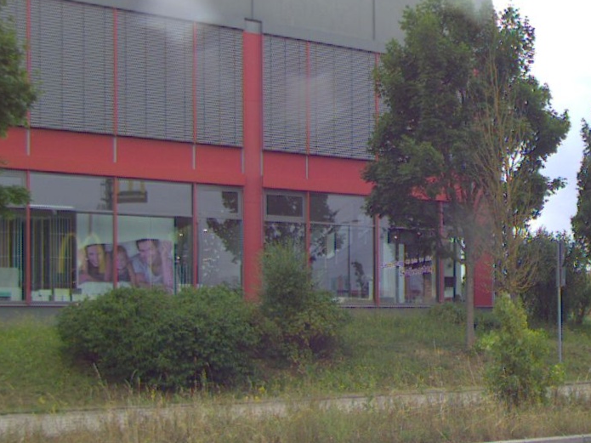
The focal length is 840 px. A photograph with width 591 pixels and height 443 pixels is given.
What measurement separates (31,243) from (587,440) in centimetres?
1990

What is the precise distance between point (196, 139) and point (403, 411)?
627 inches

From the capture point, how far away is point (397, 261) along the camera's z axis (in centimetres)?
2850

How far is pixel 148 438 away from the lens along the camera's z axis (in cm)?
949

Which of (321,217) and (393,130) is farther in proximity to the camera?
(321,217)

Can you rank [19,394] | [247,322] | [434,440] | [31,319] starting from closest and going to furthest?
[434,440] < [19,394] < [247,322] < [31,319]

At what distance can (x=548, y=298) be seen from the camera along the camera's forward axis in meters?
26.2

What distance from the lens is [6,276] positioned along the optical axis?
23646 mm

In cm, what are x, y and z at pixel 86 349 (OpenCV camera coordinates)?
(-411, 247, 1705)

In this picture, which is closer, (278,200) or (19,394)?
(19,394)

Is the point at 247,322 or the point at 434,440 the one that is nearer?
the point at 434,440

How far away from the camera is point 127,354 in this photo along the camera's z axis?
15542 millimetres

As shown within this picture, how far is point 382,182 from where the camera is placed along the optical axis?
2037 cm

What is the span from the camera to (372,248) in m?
27.0

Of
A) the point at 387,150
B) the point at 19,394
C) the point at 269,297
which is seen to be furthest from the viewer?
the point at 387,150

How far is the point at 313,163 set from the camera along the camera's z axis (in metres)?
26.6

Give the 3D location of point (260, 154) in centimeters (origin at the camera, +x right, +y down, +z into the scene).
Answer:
(-99, -192, 2593)

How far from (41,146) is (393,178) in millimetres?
9597

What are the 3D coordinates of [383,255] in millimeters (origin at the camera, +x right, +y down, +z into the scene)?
(3005, 1097, 28394)

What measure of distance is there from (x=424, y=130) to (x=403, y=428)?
1078cm

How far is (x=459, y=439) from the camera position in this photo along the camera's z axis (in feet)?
32.9

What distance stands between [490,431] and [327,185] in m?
16.4

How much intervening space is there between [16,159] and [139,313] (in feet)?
30.4
